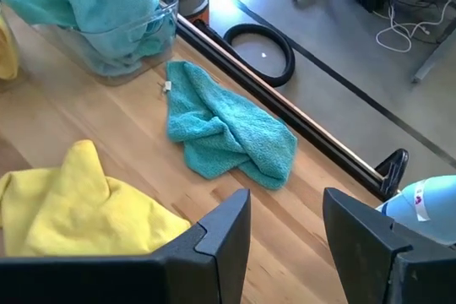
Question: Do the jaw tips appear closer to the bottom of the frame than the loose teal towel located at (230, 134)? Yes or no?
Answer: Yes.

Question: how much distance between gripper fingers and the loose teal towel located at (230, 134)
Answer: About 294 millimeters straight-line.

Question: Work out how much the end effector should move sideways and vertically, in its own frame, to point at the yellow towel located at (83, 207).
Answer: Aligning the claw with the yellow towel located at (83, 207) in the tool frame takes 217 millimeters to the left and 111 millimeters down.

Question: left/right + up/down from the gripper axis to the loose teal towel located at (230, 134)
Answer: Go 60 millimeters to the left and 59 millimeters down.

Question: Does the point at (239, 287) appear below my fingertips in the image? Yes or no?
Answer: Yes.

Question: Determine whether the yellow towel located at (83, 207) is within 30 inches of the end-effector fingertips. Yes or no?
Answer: yes

